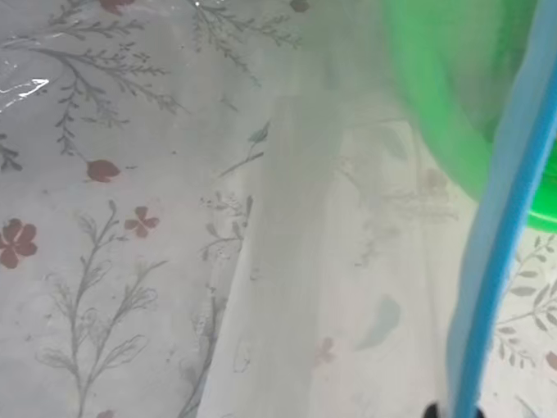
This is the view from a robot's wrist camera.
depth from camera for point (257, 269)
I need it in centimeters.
26.5
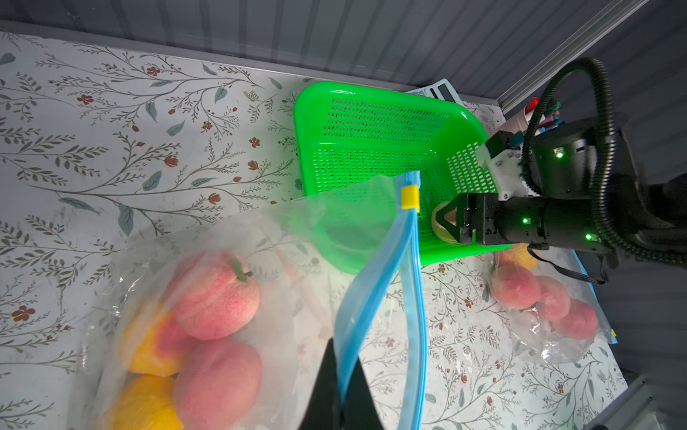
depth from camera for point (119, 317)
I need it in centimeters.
25.9
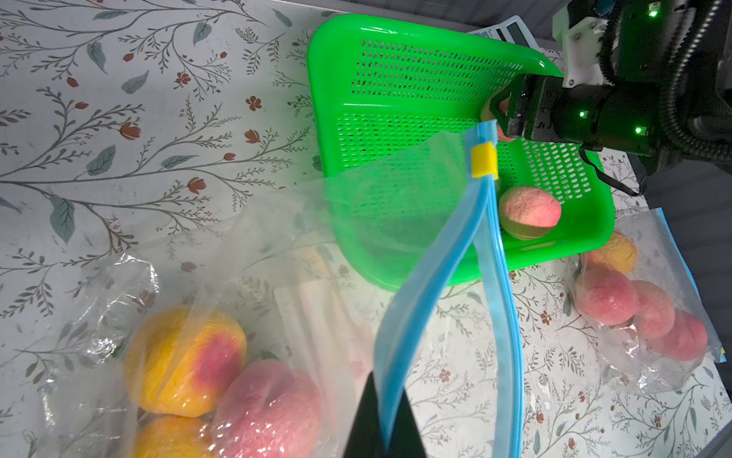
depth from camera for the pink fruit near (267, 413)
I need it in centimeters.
21.0
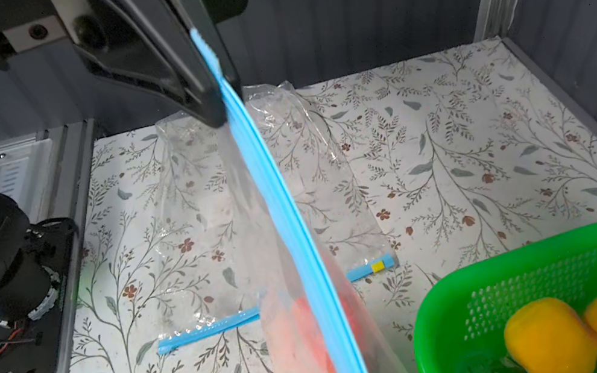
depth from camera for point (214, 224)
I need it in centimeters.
54.5
